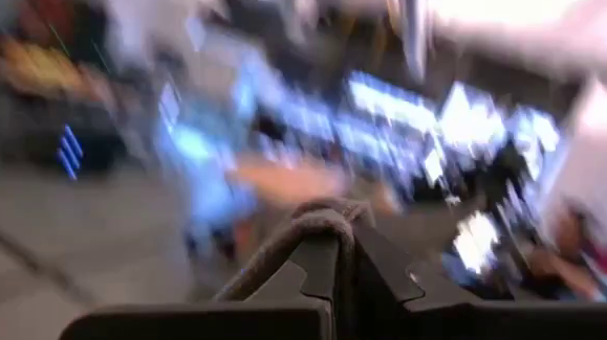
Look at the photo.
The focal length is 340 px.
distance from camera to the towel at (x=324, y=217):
9.0 centimeters
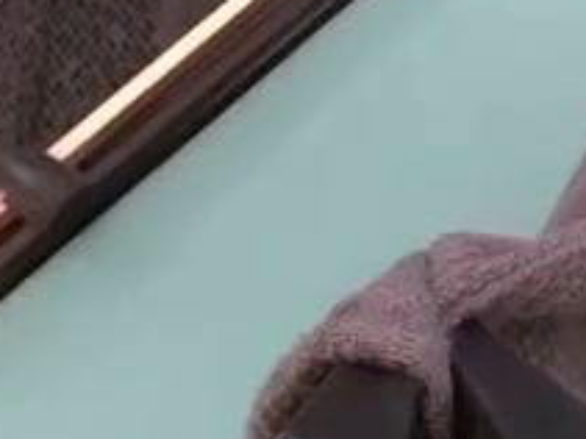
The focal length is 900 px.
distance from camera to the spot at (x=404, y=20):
38.7 centimeters
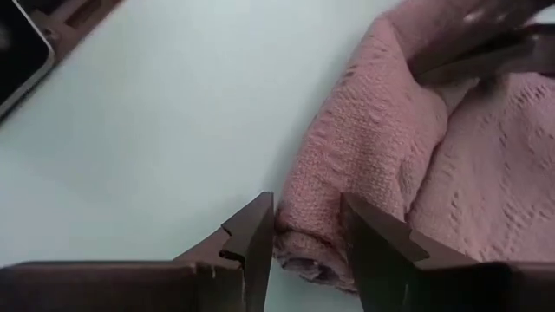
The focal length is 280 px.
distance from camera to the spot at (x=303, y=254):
10.7 centimeters
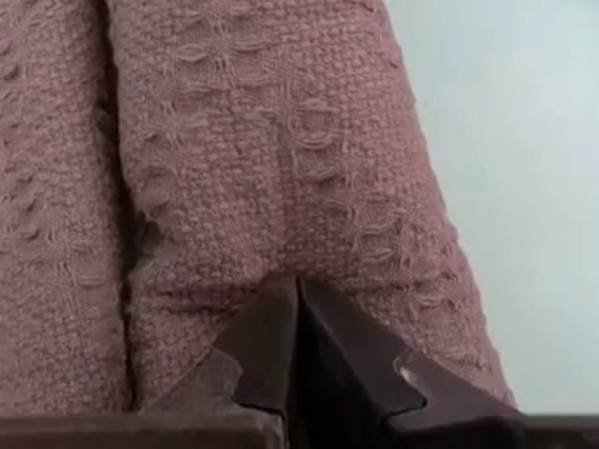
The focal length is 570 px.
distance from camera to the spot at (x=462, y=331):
10.7 centimeters
